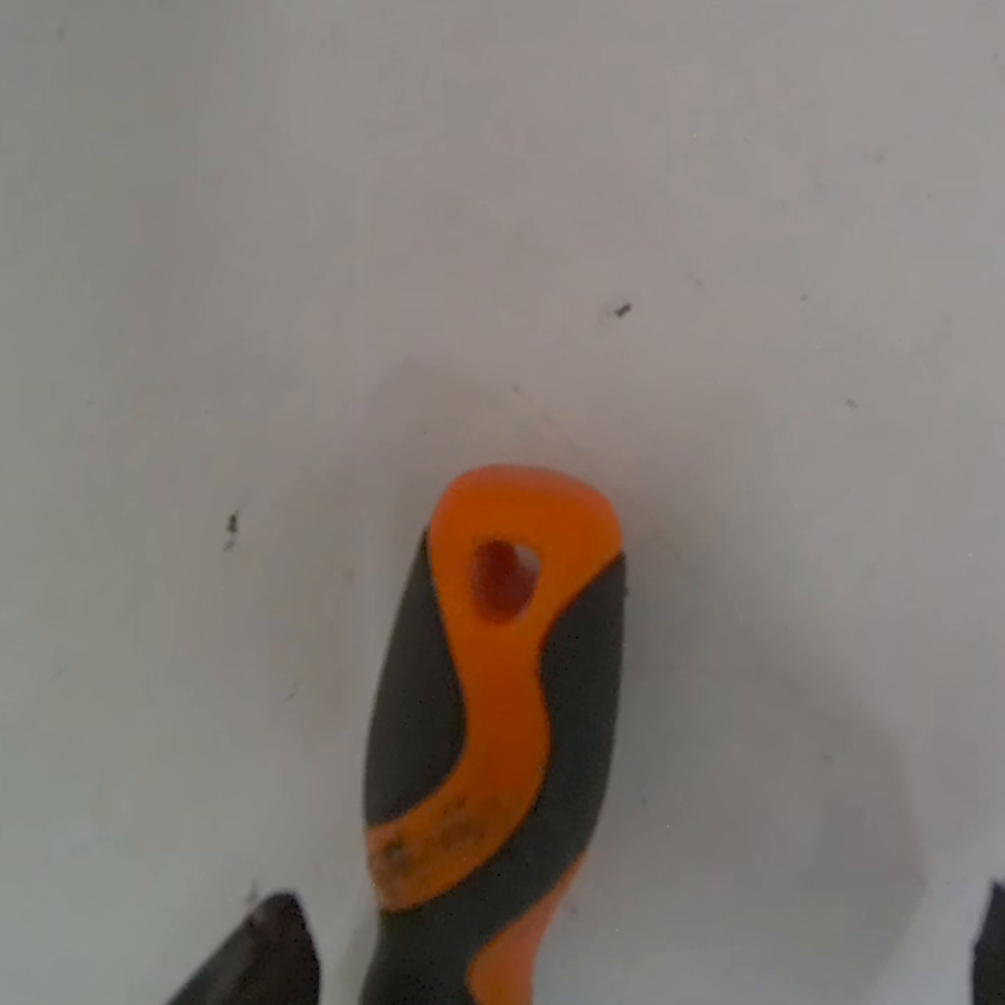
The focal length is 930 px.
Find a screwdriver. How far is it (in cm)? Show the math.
Location: (495, 702)
Edges: (366, 822), (583, 853)
Apparent size = √((583 − 366)² + (853 − 822)²) = 219 px
Real size ≈ 2.2 cm
Depth = focal length × real size / apparent size = 930 × 2.2 / 219 = 9.3 cm
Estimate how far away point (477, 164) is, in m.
0.12
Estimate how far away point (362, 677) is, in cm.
11.9
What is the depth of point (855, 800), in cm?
11.0
